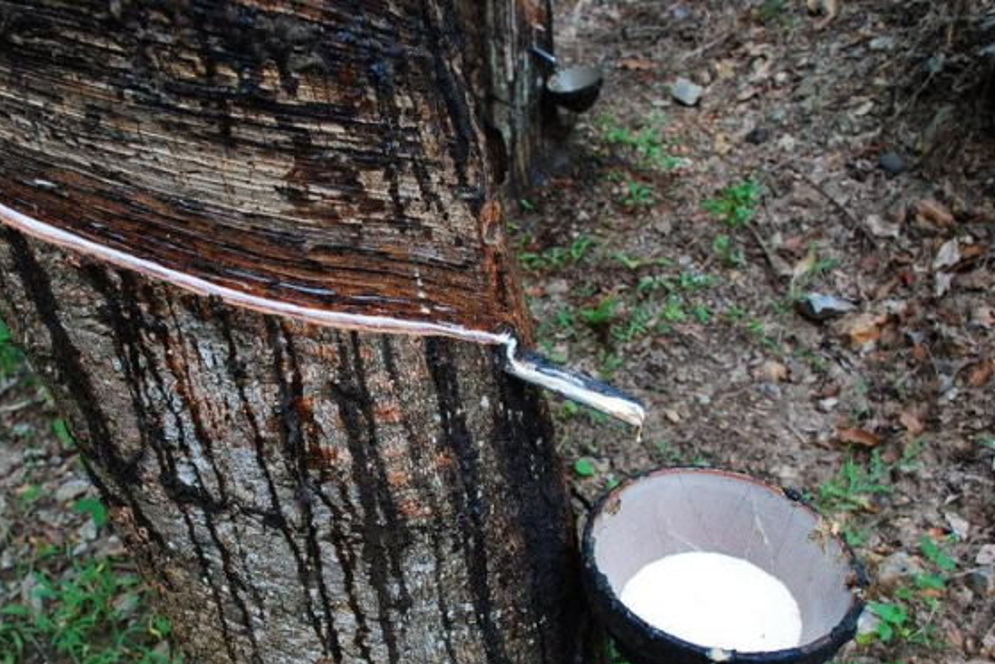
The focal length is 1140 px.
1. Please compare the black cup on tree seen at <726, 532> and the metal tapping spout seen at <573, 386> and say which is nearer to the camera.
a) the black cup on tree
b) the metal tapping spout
b) the metal tapping spout
